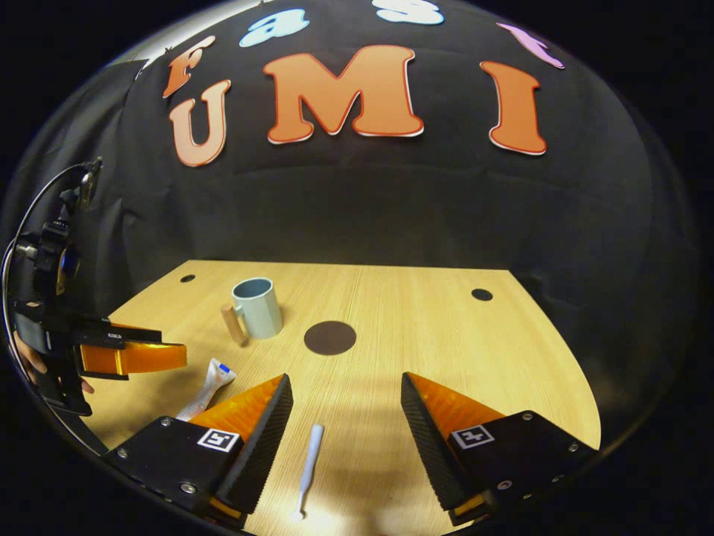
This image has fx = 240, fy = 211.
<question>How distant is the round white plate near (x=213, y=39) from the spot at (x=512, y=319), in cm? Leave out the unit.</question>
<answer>no round white plate in this image</answer>
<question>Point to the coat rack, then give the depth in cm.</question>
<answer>not in this picture</answer>
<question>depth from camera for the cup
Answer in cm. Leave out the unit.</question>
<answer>37.1</answer>
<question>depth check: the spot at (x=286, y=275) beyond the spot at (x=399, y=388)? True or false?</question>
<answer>true</answer>
